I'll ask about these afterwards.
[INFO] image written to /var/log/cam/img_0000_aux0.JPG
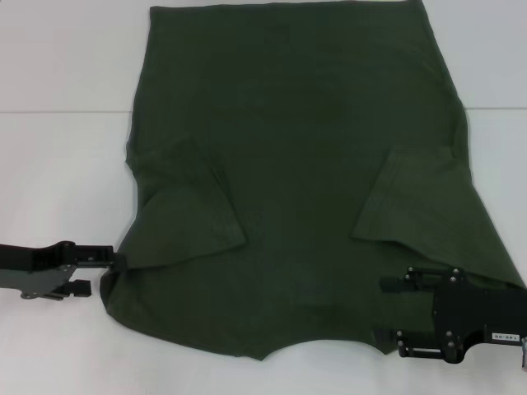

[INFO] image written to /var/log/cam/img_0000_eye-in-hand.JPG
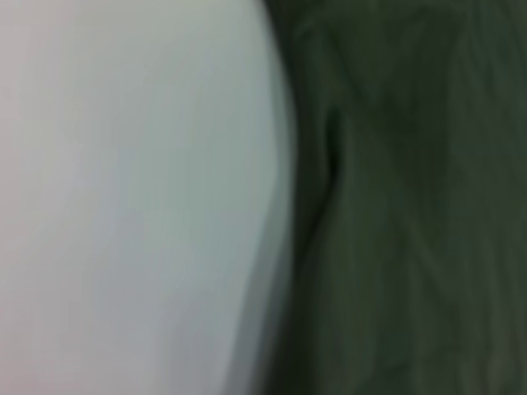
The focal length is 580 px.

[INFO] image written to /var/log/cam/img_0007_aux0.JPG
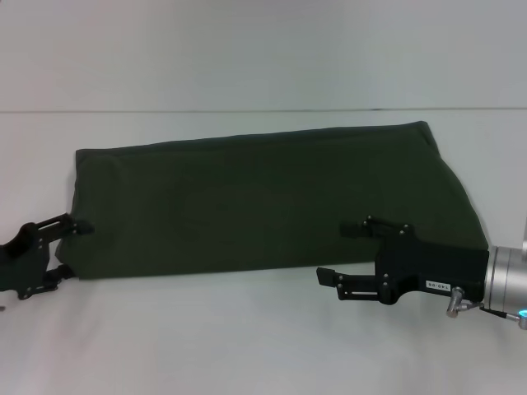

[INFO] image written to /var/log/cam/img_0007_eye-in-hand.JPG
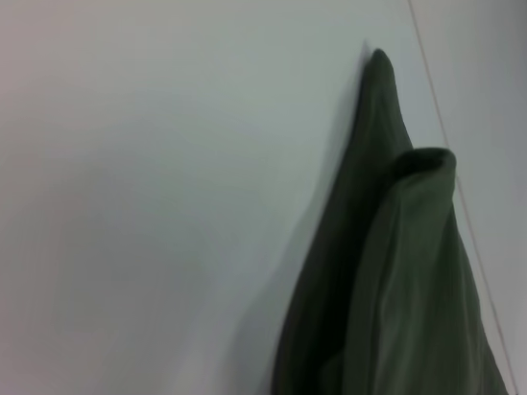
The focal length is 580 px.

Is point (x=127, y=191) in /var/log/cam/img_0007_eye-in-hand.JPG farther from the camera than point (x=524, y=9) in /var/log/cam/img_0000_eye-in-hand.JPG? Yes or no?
No
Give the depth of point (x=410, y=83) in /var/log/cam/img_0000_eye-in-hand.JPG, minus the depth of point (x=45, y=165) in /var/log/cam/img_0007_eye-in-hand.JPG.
226 millimetres
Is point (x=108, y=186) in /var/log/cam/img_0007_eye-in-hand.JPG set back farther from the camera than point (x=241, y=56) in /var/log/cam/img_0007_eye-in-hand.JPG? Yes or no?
No
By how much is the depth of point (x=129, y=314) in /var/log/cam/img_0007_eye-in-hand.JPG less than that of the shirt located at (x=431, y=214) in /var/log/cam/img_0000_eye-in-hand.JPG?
194 millimetres
